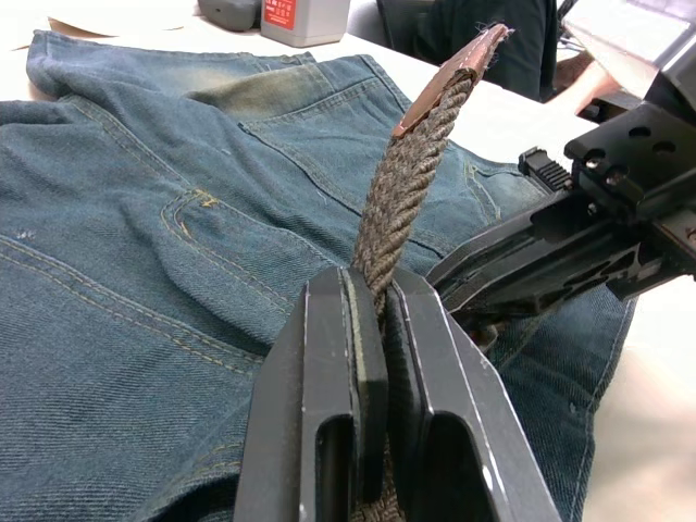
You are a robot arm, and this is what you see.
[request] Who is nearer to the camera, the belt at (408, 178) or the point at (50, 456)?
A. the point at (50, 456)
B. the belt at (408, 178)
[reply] B
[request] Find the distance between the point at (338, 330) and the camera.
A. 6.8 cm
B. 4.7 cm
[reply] A
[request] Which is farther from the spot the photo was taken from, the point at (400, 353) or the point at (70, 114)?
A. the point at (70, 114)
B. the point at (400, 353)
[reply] A
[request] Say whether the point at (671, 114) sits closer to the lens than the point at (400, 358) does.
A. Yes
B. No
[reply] B
